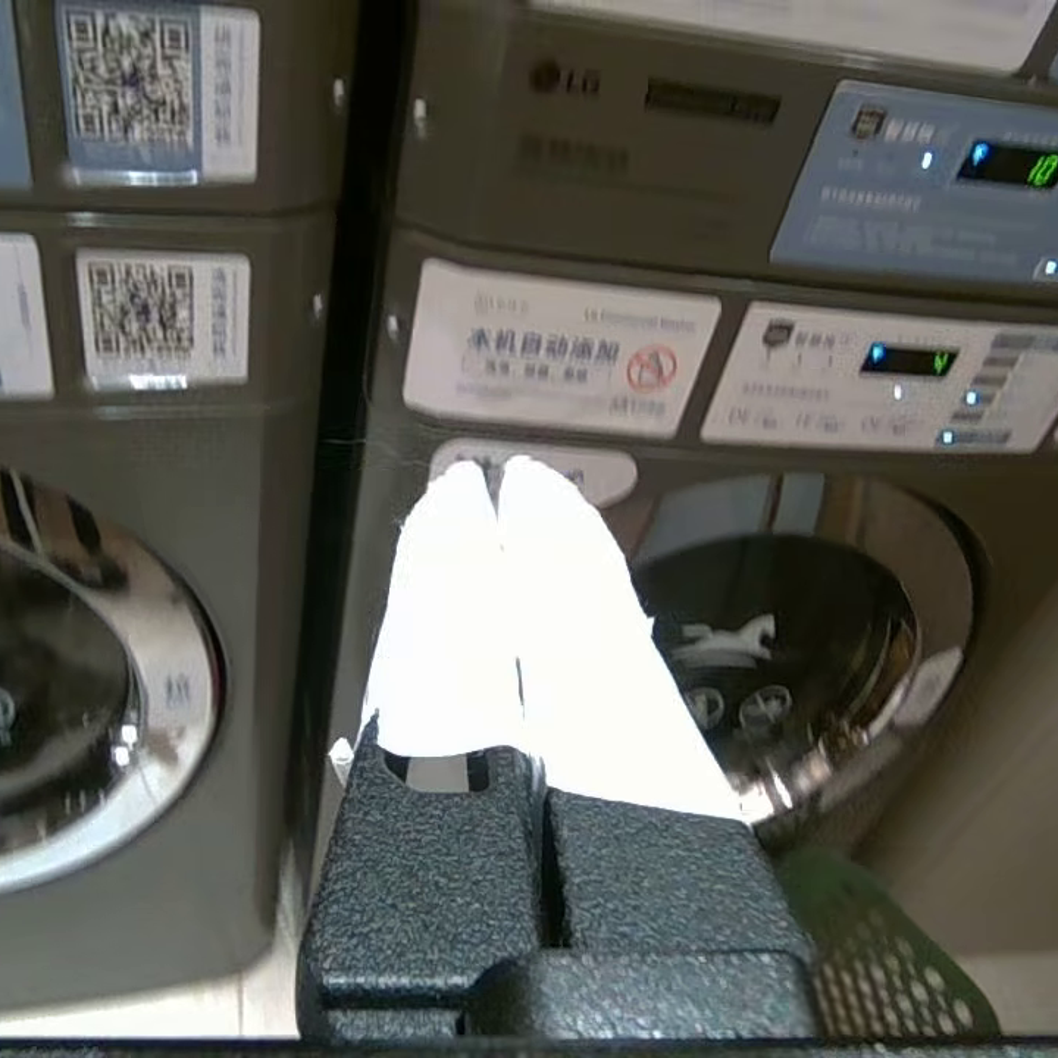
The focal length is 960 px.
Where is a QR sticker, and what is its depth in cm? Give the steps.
Position in the image: (128, 49)
Endpoints: (71, 76), (194, 79)
Apparent span = sqrt((194 - 71)^2 + (79 - 76)^2) = 123 px
True span ≈ 6.2 cm
Distance = focal length * true span / apparent span = 960 * 6.2 / 123 = 48.4 cm
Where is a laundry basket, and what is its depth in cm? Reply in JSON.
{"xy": [892, 986], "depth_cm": 105.3}
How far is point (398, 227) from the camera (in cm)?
58.1
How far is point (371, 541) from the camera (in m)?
0.733
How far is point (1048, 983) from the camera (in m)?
1.325
